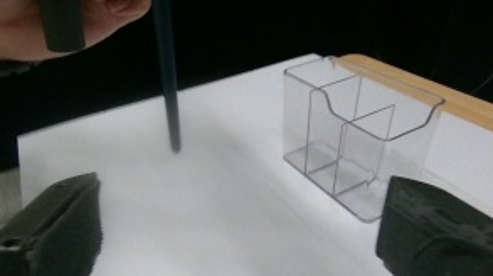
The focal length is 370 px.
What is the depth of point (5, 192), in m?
1.584
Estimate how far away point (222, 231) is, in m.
0.331
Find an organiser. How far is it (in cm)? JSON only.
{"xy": [350, 130], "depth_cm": 29.1}
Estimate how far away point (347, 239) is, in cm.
30.7
